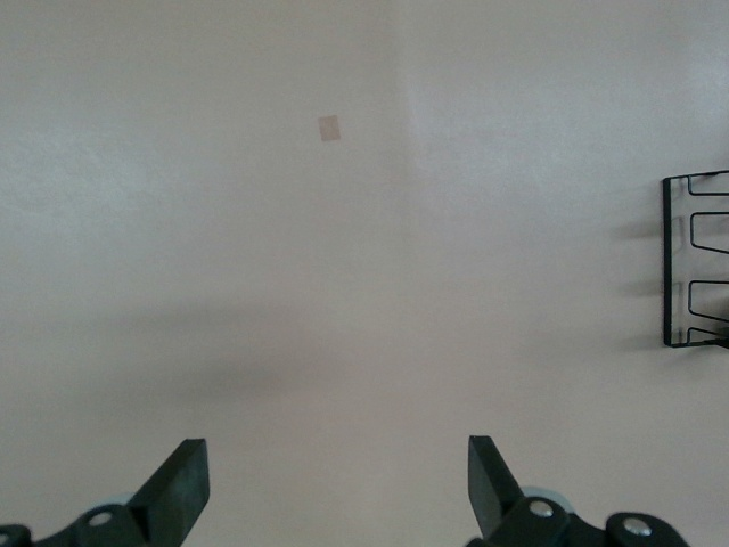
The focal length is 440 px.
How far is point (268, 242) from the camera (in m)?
0.570
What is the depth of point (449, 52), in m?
0.543
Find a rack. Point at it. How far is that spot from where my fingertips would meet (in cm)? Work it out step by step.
Where the fingertips would meet: at (340, 445), depth ≈ 16.4 cm
Rack: at (695, 198), depth ≈ 57.1 cm
Ahead = object depth - fingertip depth = 57.1 - 16.4 = 40.7 cm
Right of the fingertips ≈ 43.8 cm
Down from the fingertips ≈ -16.6 cm
Total distance = √(ahead² + right² + down²) = √(40.7² + 43.8² + (-16.6)²) = 62.1 cm
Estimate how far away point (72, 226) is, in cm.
56.4
